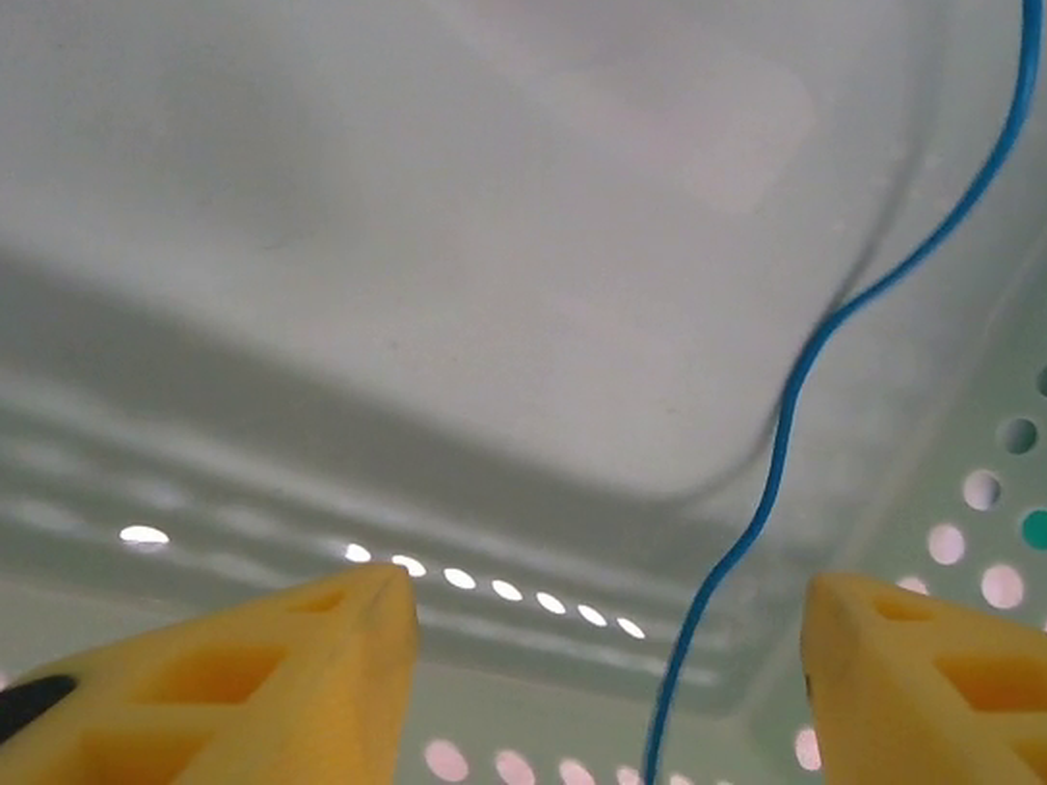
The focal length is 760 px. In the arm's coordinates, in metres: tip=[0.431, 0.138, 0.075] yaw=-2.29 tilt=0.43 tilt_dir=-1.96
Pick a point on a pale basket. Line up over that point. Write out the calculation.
Pale basket: pixel (386, 149)
Spot straight below the gripper: (488, 418)
Error right in the picture ≈ -0.016 m
Error up in the picture ≈ 0.051 m
Picture right, in the arm's axes = (cos(yaw), sin(yaw)) = (cos(-2.29), sin(-2.29)) = (-0.659, -0.752)
Picture up, in the arm's axes = (-sin(yaw), cos(yaw)) = (0.752, -0.659)
Move = error right × picture right + error up × picture up = -0.016 × (-0.659, -0.752) + 0.051 × (0.752, -0.659) = (0.049, -0.022) m
Goal = tip + move = (0.431, 0.138) + (0.049, -0.022) = (0.480, 0.116) m
Distance to move = √(0.049² + (-0.022)²) = 0.054 m
Lined up to begin with (within 0.02 m)? 0.054 ≥ 0.02, so no
